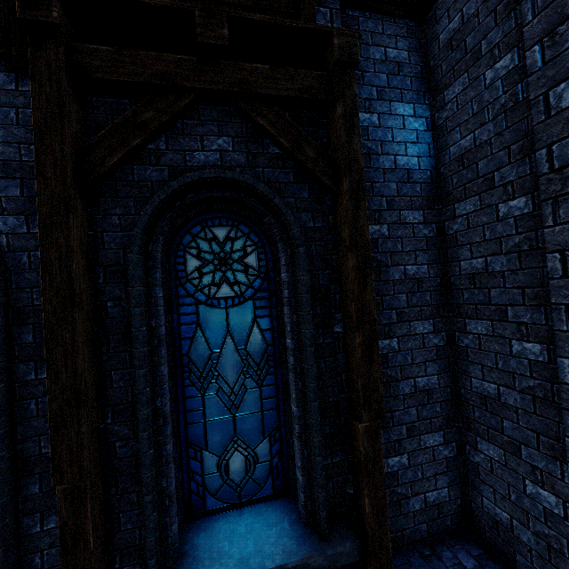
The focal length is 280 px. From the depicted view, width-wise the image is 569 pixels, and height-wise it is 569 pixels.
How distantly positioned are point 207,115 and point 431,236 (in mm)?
3266

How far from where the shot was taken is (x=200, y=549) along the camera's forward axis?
308 centimetres

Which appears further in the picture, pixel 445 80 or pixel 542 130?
pixel 445 80

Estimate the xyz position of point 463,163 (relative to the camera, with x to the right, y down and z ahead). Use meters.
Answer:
(2.24, -1.52, 3.55)

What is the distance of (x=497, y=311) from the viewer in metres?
3.26

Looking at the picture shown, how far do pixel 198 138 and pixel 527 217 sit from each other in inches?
142

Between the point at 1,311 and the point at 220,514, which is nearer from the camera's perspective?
the point at 1,311

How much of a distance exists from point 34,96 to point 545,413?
5.66m

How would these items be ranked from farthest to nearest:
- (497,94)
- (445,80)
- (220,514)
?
(445,80) → (220,514) → (497,94)

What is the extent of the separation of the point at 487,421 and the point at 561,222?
2.42 m

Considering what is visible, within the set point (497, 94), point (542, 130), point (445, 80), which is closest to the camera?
point (542, 130)

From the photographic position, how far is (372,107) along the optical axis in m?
3.81

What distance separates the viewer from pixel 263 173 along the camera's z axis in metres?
3.41

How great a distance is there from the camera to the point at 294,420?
338cm

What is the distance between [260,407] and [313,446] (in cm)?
85

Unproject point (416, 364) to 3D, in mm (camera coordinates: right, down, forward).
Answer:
(1759, 1060, 3791)

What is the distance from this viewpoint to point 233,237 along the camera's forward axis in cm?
369

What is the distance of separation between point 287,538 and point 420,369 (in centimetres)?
254

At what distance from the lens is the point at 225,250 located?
366 cm

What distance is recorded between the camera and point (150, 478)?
2.73 metres

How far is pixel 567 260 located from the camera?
253 centimetres

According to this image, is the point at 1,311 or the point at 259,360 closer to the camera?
the point at 1,311

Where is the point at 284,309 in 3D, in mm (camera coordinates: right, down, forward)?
(5, 309, 3471)
